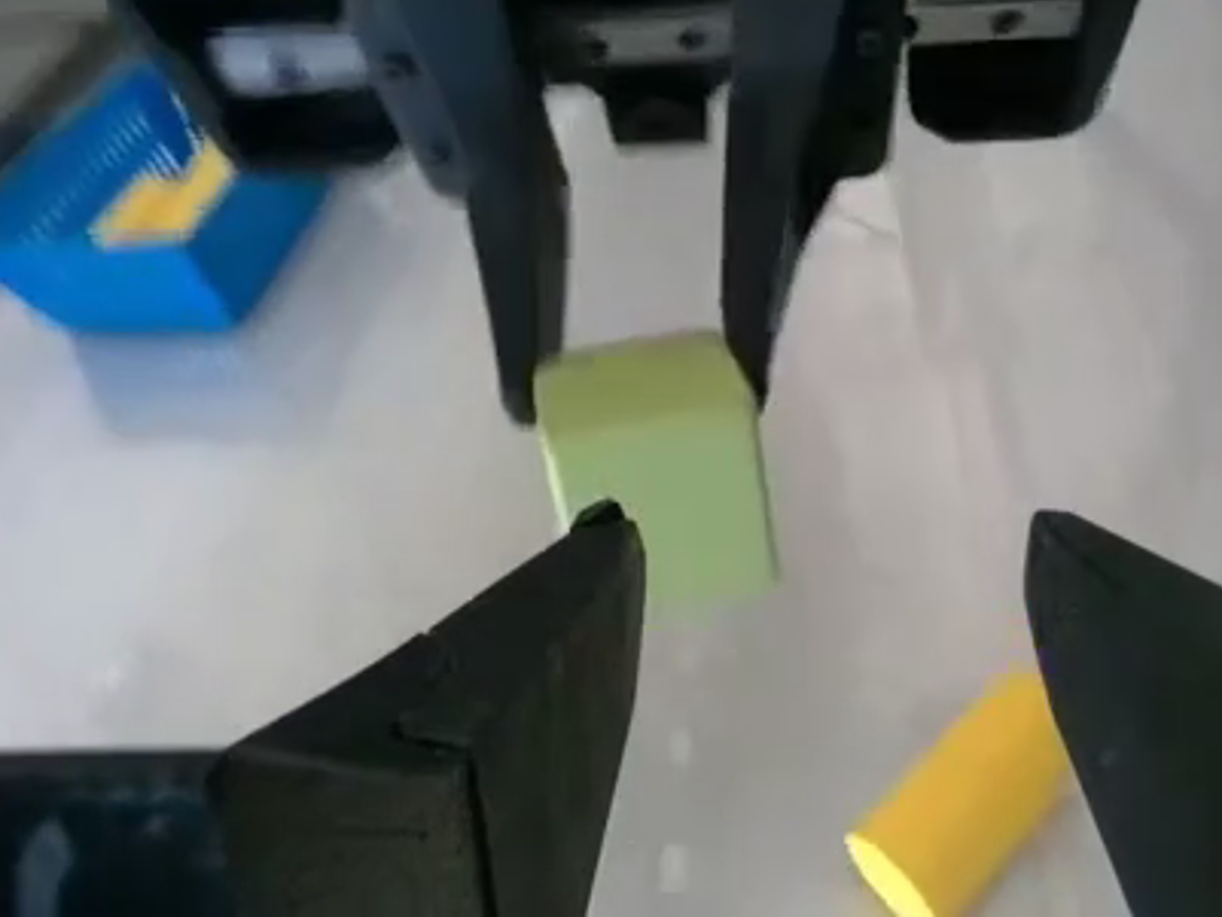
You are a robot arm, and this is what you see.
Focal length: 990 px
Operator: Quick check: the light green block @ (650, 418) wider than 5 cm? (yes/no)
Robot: no
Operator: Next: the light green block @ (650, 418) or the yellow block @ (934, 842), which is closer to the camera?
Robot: the light green block
